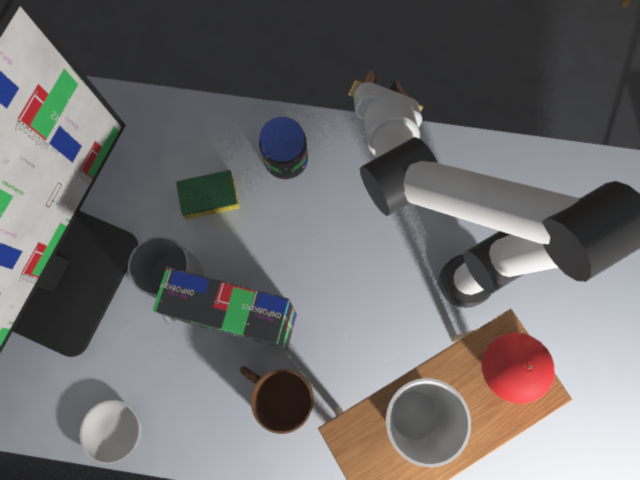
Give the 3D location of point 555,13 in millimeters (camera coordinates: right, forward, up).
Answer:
(833, 1968, 801)

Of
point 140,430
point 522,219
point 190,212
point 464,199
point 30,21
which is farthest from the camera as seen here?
point 190,212

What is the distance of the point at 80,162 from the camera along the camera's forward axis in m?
0.811

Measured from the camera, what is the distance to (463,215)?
0.558 meters

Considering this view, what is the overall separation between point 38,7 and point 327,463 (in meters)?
1.932

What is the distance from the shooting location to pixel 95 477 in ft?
5.346

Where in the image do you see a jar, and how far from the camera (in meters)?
(283, 148), 0.864 meters

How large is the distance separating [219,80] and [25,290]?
1.279 m

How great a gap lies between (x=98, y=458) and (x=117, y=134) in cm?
49.6

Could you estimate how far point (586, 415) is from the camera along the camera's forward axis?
2.822ft

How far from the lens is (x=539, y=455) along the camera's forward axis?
848 mm

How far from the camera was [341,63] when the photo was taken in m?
1.931

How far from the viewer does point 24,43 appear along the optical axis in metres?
0.615

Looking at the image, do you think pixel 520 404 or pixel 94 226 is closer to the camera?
pixel 520 404

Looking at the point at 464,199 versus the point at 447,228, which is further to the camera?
the point at 447,228

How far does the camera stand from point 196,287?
2.318 feet

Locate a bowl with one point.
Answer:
(110, 432)

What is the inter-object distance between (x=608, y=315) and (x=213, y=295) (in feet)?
2.070

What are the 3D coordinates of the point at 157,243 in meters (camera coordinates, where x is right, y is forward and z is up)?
(-0.248, 0.849, -0.005)
